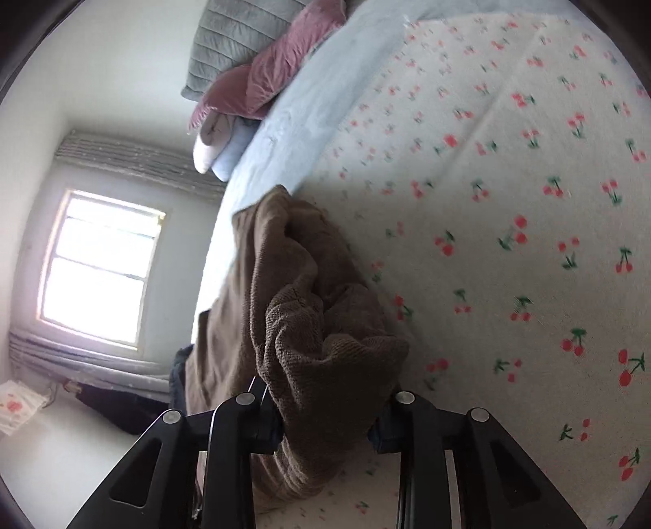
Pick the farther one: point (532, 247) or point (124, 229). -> point (124, 229)
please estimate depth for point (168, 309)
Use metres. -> approximately 1.96 metres
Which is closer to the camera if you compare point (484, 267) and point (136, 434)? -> point (484, 267)
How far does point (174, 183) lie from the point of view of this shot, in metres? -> approximately 1.87 metres
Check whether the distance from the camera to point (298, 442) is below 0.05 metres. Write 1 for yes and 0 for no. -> 0
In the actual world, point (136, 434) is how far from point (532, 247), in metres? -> approximately 2.35 metres
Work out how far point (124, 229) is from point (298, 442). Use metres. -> approximately 2.65 metres
